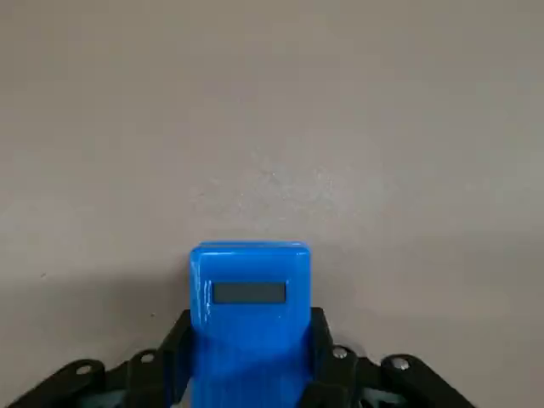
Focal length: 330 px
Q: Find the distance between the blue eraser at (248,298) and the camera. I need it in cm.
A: 13.2
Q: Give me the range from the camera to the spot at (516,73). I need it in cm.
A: 19.9
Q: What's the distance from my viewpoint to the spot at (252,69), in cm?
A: 18.7
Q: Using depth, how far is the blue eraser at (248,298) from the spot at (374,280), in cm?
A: 7.8
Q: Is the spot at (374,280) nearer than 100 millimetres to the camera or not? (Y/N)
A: N
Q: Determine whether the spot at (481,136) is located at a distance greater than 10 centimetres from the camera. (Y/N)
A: Y
